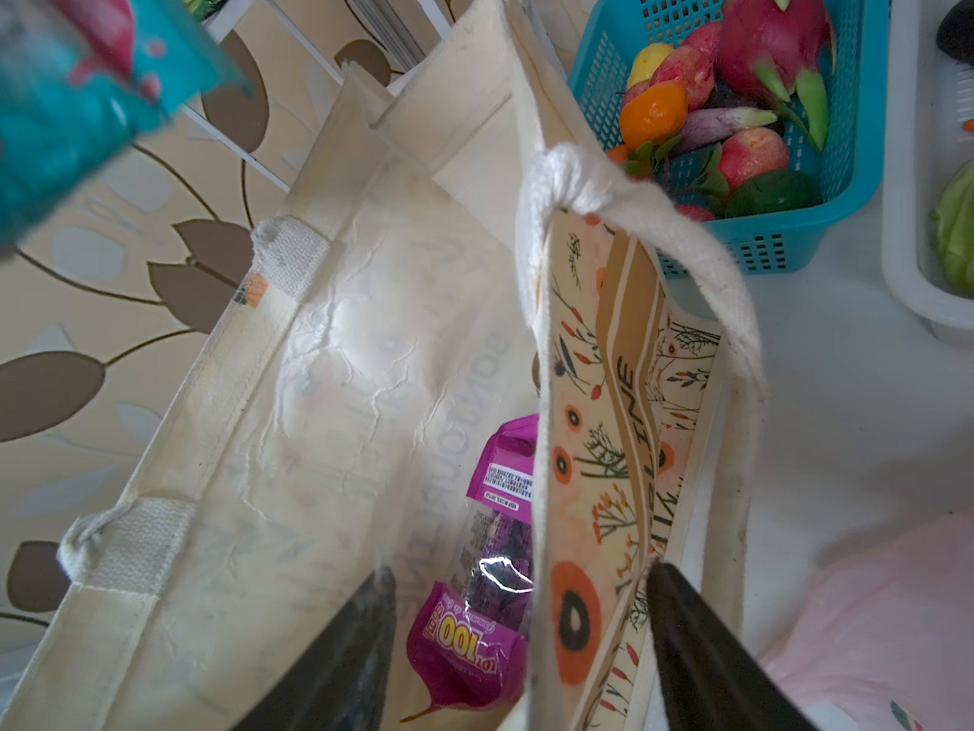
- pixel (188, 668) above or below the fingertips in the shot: Below
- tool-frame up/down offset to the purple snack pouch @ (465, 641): Down 5.7 in
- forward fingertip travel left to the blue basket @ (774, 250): 9.3 in
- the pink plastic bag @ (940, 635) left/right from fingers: Right 8.8 in
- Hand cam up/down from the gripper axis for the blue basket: Up
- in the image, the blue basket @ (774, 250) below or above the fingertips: Above
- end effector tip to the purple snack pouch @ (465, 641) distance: 6.5 in
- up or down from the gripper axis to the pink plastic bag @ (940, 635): Down
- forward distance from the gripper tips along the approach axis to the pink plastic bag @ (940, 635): 2.7 in
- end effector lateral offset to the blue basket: Right 7.3 in
